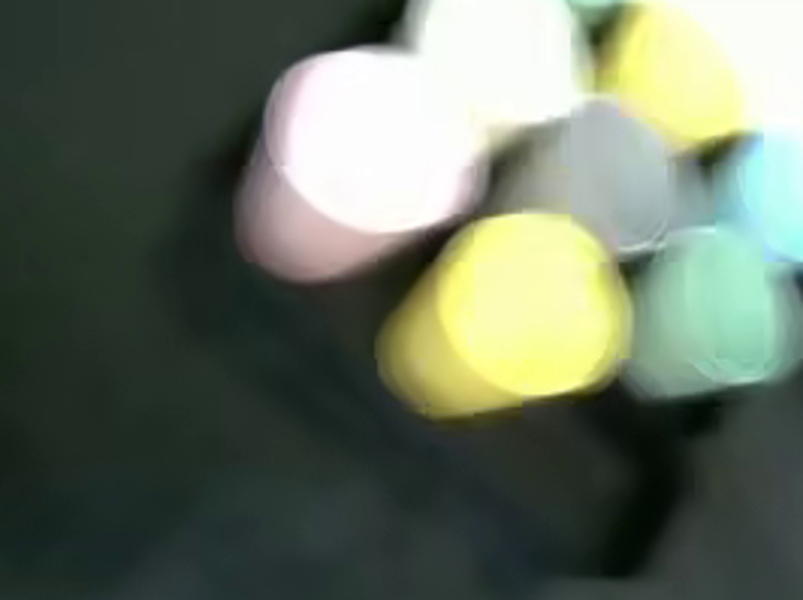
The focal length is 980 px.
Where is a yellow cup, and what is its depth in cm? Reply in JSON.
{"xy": [505, 339], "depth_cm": 37.8}
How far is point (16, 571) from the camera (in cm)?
34.3
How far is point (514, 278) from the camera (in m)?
0.385
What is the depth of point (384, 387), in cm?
43.8
